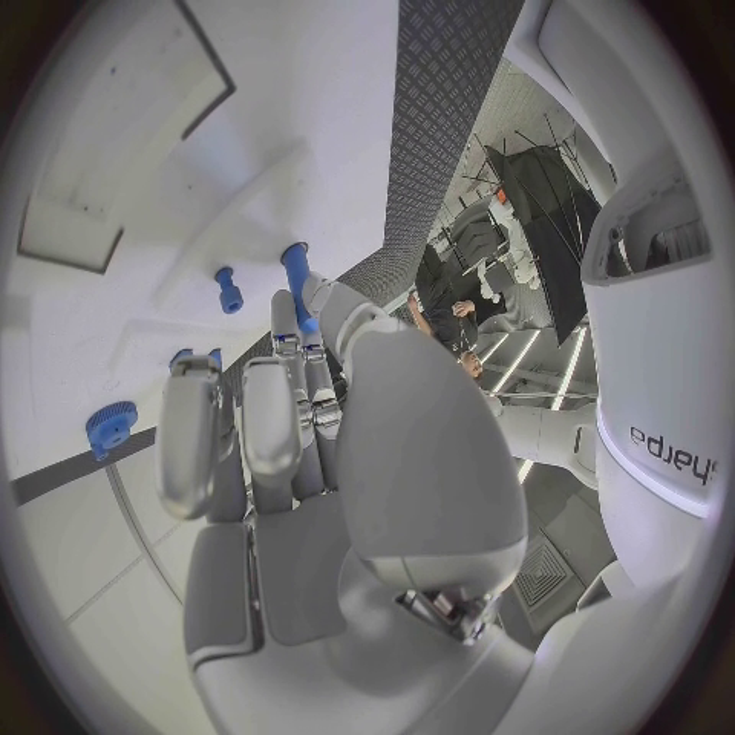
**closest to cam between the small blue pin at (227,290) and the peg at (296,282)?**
Of the two, the small blue pin at (227,290) and the peg at (296,282), the one nearest the camera is the small blue pin.

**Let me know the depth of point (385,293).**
The estimated depth of point (385,293) from the camera is 18.1 inches.

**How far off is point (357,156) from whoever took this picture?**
The camera sees point (357,156) at a depth of 3.8 inches.

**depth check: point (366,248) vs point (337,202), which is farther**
Between point (337,202) and point (366,248), the one that lies farther from the camera is point (366,248).

